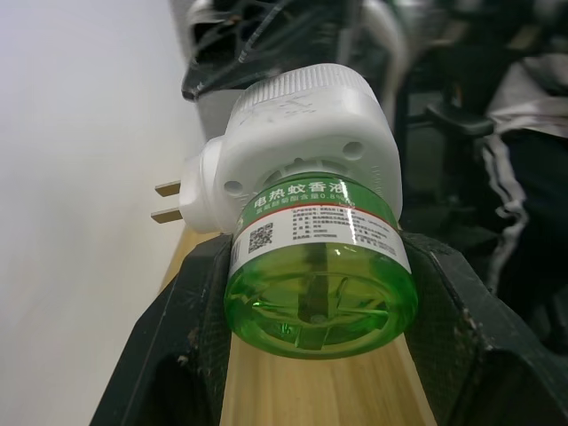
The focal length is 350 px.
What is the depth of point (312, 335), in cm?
8.0
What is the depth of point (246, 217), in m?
0.082
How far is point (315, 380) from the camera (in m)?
0.260
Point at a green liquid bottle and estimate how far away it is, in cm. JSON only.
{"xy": [335, 268], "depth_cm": 6.6}
